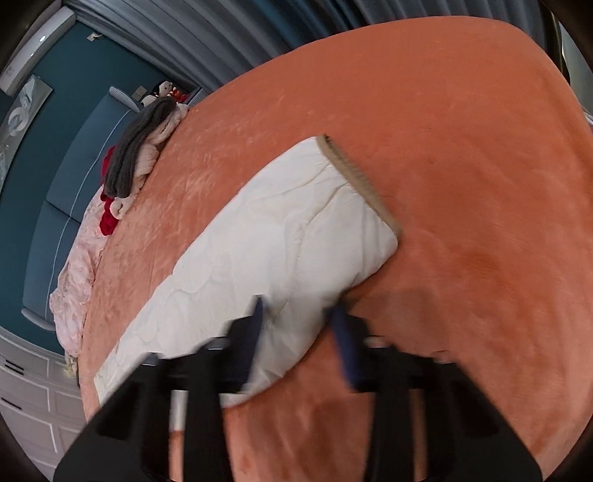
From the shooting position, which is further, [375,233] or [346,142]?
[346,142]

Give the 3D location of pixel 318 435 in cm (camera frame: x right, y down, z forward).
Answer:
(1.2, 10.2, 8.7)

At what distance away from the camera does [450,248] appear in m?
0.092

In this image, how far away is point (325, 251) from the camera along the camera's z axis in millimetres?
112

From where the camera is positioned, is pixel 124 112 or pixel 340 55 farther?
pixel 124 112

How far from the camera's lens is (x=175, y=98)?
54.66 inches

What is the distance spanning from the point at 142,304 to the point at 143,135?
2.403 feet

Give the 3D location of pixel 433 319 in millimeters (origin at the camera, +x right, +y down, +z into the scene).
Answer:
(62, 36, 85)

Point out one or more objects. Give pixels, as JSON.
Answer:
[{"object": "jacket sleeve", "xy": [282, 252]}]

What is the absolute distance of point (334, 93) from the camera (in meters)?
0.201

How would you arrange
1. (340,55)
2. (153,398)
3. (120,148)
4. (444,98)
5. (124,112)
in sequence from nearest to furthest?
(153,398), (444,98), (340,55), (120,148), (124,112)

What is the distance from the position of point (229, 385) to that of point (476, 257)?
116mm

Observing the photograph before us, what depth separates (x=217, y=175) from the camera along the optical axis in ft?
0.896

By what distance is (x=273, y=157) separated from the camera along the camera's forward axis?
0.209m

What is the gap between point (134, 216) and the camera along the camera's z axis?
0.571 meters

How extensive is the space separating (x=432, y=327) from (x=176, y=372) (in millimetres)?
106

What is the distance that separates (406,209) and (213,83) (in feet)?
5.429

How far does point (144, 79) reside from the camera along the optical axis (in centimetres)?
119.6
